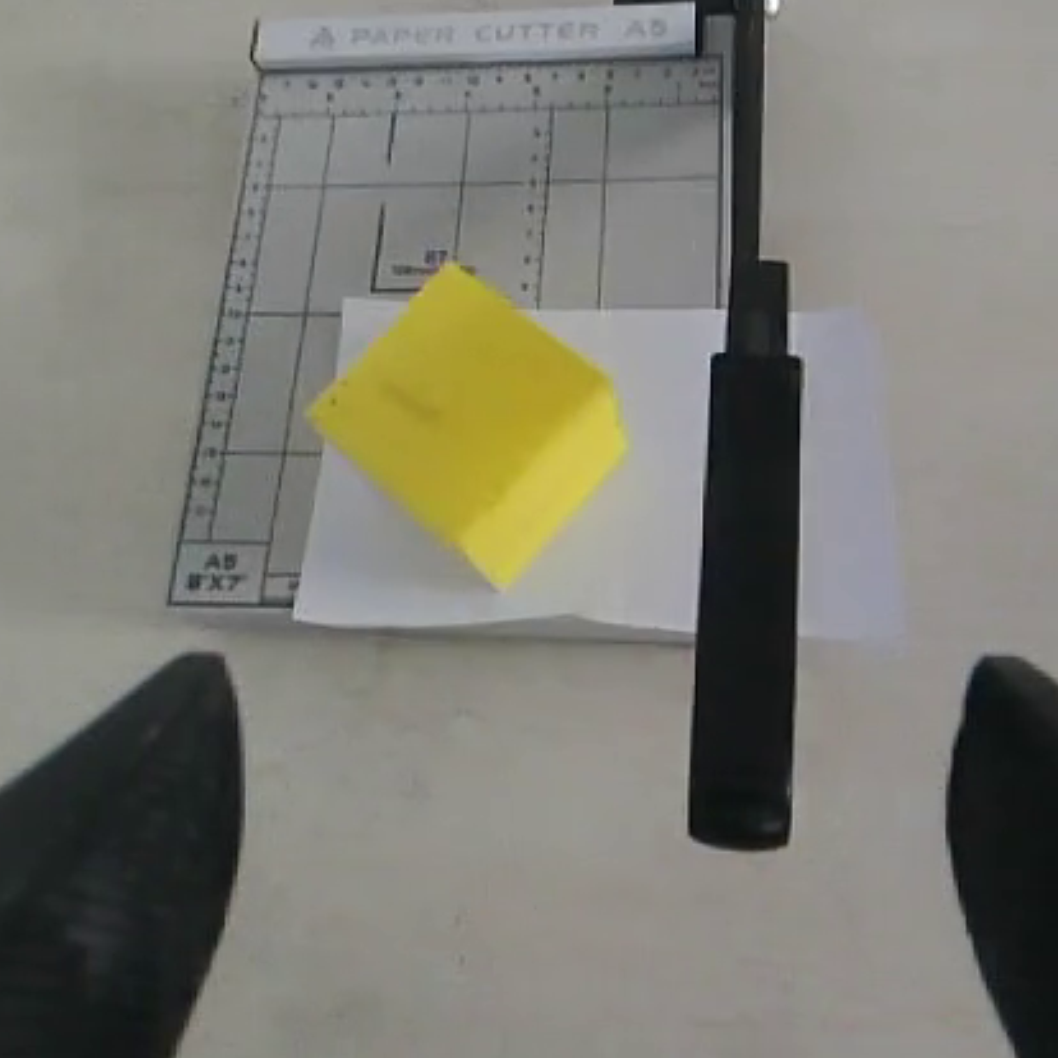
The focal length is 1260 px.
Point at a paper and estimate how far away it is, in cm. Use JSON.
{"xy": [622, 568], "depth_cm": 38.1}
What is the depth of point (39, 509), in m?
0.458
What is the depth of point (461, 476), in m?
0.336
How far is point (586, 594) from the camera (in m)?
0.380
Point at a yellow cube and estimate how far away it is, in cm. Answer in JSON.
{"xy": [468, 410], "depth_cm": 34.2}
